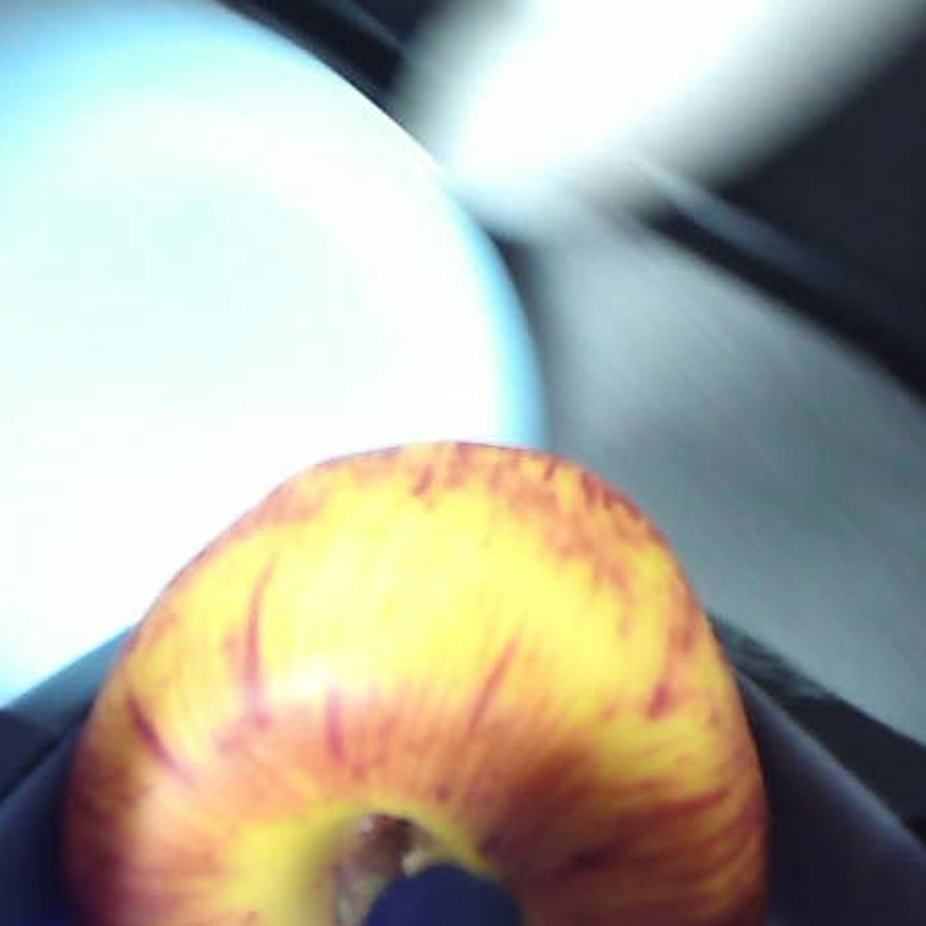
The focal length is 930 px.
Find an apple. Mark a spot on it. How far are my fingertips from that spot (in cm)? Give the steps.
Where the fingertips would meet: at (427, 624), depth: about 13.4 cm
Apple: at (442, 655), depth: about 7.4 cm
Forward = object depth - fingertip depth = 7.4 - 13.4 = -6.0 cm
Right of the fingertips: about 0.1 cm
Down from the fingertips: about -0.9 cm
Distance = sqrt(forward^2 + right^2 + down^2) = sqrt((-6.0)^2 + 0.1^2 + (-0.9)^2) = 6.1 cm
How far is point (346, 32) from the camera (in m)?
0.242
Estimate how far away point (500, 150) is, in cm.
23.8
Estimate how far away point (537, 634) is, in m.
0.076
